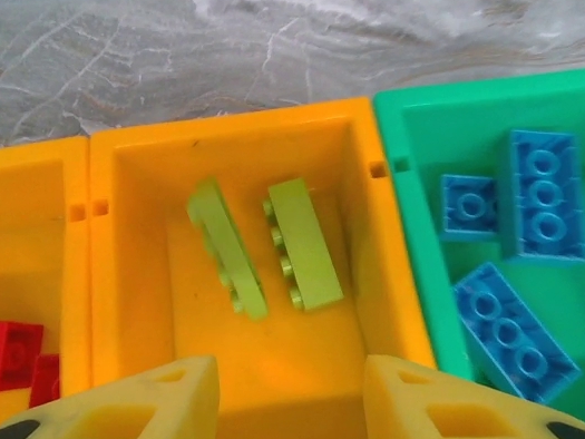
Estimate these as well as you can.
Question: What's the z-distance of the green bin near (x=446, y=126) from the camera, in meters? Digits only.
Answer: 0.200

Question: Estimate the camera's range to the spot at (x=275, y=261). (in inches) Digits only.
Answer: 9.5

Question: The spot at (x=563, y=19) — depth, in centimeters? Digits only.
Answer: 29.4

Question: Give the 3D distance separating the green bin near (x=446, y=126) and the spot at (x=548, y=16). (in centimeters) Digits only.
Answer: 16.9

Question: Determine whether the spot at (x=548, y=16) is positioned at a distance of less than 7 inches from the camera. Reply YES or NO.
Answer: NO

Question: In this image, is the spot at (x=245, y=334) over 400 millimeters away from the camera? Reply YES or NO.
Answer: NO

